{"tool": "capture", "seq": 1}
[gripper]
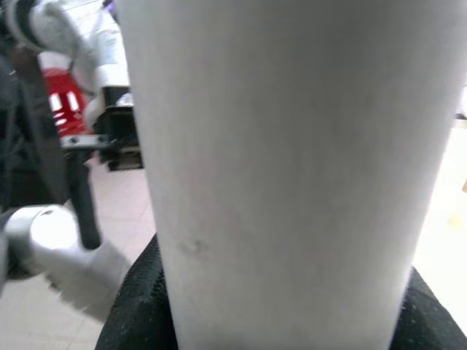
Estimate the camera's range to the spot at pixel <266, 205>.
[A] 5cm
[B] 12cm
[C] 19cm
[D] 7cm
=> A
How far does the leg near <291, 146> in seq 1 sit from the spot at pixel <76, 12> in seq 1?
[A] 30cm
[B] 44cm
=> A
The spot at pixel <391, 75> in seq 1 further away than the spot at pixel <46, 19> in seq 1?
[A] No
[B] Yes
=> A
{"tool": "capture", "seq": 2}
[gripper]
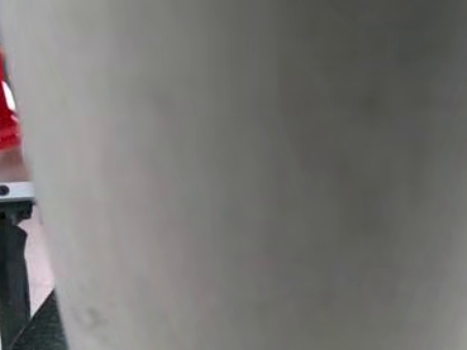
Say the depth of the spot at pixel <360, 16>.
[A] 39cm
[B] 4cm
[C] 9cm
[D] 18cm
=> B
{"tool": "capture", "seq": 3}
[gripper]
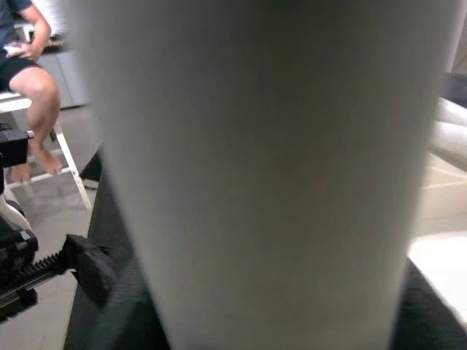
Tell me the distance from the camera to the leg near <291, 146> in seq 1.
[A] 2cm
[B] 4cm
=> B
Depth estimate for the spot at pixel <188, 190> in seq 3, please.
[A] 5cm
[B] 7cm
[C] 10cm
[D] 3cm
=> A
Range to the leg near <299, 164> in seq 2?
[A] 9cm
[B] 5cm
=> B
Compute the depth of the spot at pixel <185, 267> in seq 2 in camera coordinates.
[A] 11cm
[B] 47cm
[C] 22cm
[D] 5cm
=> D
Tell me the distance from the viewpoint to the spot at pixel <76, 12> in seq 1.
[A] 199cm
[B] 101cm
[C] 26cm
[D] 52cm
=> C
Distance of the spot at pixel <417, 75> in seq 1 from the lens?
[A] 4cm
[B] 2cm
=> A
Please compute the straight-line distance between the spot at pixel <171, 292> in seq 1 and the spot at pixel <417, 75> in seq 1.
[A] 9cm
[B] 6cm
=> B
